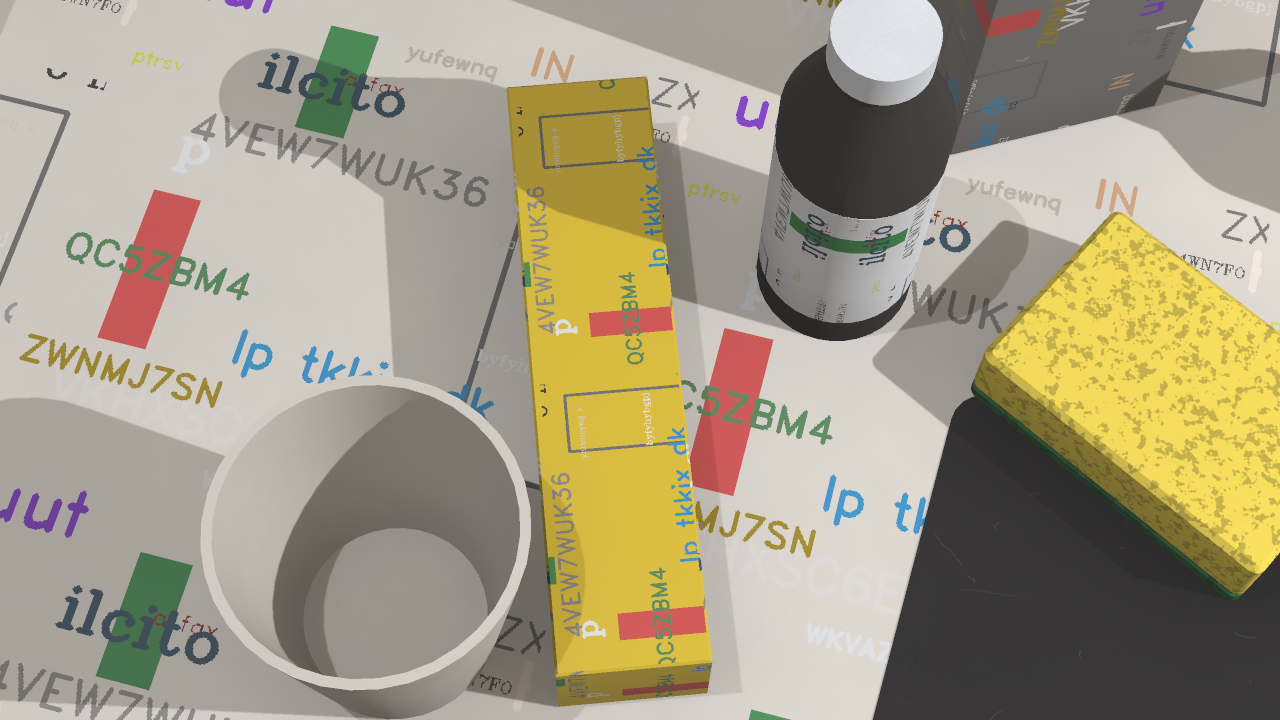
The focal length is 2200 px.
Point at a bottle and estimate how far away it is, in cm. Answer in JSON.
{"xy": [856, 170], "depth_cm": 61.2}
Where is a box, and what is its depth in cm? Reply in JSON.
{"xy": [607, 396], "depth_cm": 66.6}
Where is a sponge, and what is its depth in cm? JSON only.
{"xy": [1152, 399], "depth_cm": 67.4}
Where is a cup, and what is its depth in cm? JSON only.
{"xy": [369, 542], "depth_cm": 68.3}
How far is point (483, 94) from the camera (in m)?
0.748
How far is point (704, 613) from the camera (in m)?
0.640
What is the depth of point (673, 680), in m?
0.651
